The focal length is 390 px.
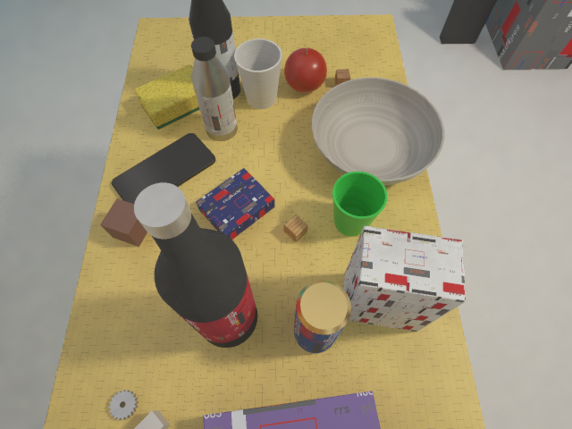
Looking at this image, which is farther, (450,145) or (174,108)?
(450,145)

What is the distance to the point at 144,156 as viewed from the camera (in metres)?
0.61

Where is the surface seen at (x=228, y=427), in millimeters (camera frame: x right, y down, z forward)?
(-60, 222, 403)

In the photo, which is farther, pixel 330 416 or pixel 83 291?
pixel 83 291

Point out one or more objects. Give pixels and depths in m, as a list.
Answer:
- box (236, 204): 0.541 m
- cup (259, 80): 0.588 m
- phone (165, 167): 0.591 m

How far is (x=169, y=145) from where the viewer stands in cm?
61.1

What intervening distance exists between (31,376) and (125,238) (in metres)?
0.86

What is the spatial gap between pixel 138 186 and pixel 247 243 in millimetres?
188

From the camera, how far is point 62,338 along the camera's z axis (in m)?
1.14

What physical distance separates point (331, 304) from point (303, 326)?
0.03 meters

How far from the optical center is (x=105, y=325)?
19.33 inches

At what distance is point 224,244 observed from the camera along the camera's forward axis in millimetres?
315

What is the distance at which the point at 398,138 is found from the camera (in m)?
0.62

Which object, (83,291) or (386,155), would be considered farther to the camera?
(386,155)

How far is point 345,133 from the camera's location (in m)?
0.62

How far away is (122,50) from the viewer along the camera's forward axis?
1.69m

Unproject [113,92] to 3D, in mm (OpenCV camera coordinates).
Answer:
(-704, -499, 1579)

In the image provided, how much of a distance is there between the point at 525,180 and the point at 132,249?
4.512 ft
